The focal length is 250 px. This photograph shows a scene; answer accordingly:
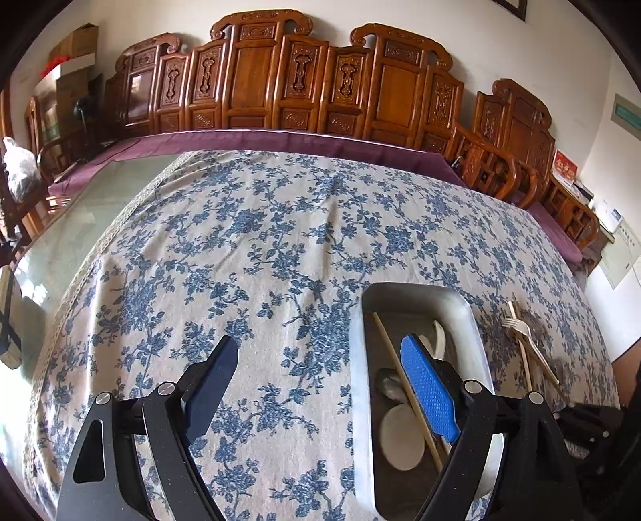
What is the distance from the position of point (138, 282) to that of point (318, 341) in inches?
9.23

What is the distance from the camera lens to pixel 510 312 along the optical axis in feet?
0.954

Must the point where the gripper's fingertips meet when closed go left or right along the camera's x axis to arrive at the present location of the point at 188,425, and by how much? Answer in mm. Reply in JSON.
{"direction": "left", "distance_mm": 42}

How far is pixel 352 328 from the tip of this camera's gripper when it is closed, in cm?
9.5

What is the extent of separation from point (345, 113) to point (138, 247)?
1.062 metres

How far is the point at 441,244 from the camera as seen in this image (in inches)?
14.60

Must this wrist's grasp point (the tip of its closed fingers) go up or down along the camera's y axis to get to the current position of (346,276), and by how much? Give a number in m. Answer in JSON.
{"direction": "up", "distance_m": 0.030}

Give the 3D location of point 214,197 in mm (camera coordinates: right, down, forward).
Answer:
(-181, -130, 383)

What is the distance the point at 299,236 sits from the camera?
338mm

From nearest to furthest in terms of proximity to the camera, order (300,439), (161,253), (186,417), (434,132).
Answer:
(186,417), (300,439), (161,253), (434,132)

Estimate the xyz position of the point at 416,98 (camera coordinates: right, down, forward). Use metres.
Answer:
(0.466, -0.841, 0.902)

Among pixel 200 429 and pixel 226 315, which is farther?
pixel 226 315

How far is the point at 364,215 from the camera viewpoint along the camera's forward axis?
391 mm

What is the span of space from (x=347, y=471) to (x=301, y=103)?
124.9cm

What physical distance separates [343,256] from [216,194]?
0.824 ft

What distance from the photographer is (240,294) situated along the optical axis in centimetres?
26.2

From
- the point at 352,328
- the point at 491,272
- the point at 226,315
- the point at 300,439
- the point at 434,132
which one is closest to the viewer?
the point at 300,439

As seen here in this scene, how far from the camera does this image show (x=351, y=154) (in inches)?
33.37

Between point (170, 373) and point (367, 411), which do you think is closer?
point (367, 411)

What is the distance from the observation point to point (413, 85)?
0.868m

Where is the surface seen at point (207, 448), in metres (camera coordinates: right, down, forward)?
(-0.094, 0.147, 0.152)

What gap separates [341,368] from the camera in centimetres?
22.1

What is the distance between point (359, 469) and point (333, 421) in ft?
0.171

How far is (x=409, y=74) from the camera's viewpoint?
0.838m

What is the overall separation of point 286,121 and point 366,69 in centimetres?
47.2

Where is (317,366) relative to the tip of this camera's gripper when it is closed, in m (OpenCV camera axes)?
(-0.003, 0.053, 0.089)
